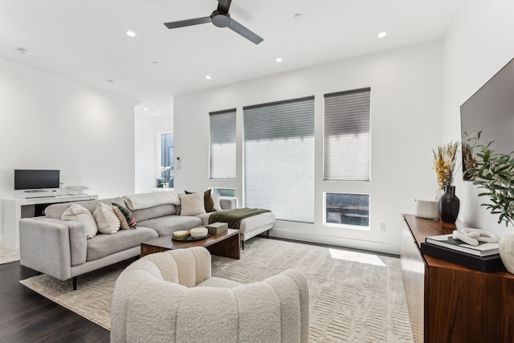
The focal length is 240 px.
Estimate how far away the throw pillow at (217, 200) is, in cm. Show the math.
Edge pixels: (215, 193), (219, 210)
Physical span ≈ 34.7 cm
Span in pixels = √((219 - 215)² + (210 - 193)²) = 17 px
Depth = focal length × physical span / span in pixels = 240 × 34.7 / 17 = 489.9 cm
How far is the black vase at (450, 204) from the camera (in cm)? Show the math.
Edge pixels: (450, 185), (447, 223)
Physical span ≈ 34.2 cm
Span in pixels = √((450 - 447)² + (223 - 185)²) = 38 px
Depth = focal length × physical span / span in pixels = 240 × 34.2 / 38 = 216.0 cm
